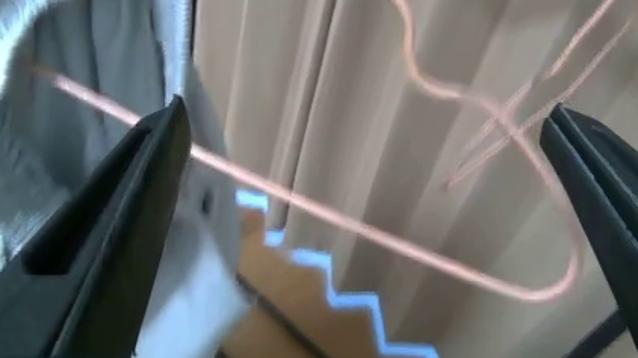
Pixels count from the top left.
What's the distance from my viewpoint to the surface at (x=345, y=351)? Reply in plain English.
The estimated depth of the surface at (x=345, y=351) from the camera is 116.1 cm.
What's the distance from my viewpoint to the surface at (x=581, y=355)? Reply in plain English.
The estimated depth of the surface at (x=581, y=355) from the camera is 89.1 cm.
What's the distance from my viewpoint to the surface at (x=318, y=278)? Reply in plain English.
The estimated depth of the surface at (x=318, y=278) from the camera is 127.3 cm.
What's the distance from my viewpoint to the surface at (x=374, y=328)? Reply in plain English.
The estimated depth of the surface at (x=374, y=328) from the camera is 120.7 cm.
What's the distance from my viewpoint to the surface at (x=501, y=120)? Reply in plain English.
The estimated depth of the surface at (x=501, y=120) from the camera is 72.6 cm.
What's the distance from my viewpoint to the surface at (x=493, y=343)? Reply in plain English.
The estimated depth of the surface at (x=493, y=343) from the camera is 104.4 cm.
